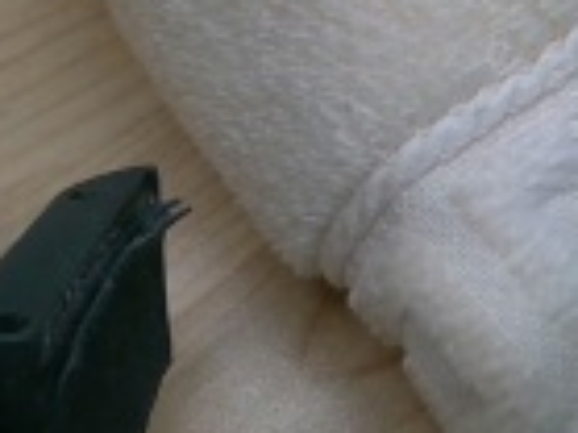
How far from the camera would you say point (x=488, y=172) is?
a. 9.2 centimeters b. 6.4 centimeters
a. 9.2 centimeters
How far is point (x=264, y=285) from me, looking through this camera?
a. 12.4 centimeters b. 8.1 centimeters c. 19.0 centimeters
a. 12.4 centimeters
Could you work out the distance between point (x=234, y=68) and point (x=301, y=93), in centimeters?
0.8 centimeters.
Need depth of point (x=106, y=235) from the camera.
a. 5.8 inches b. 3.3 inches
b. 3.3 inches
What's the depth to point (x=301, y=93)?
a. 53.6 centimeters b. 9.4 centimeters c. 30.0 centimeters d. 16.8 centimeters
b. 9.4 centimeters
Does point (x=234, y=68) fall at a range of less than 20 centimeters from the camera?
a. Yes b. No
a. Yes
